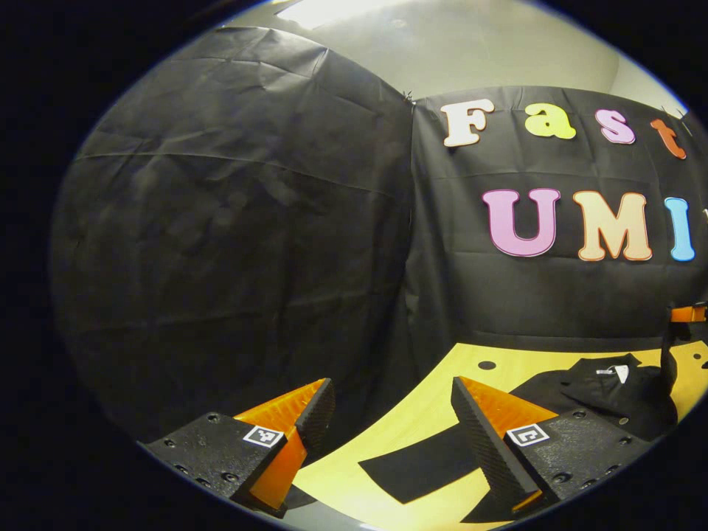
Need the closer of the spot at (429, 102) and the counter located at (432, 413) to the camera.
counter located at (432, 413)

How far from the camera would you say the spot at (259, 237) is, in inches? Digits only.
20.2

Relative to the spot at (322, 202), how far back does the spot at (387, 380) sit, in inches? Digits only.
7.9

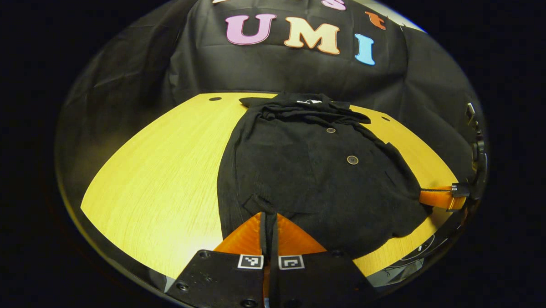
Need the closer of the spot at (150, 180) and the spot at (152, 116) to the camera.
spot at (150, 180)

How far from the camera would you say the garment located at (317, 170) is, in inches? Digits only.
8.1

Relative to the spot at (242, 117), how far back does the spot at (256, 100) sit, in inches? Digits only.
3.6

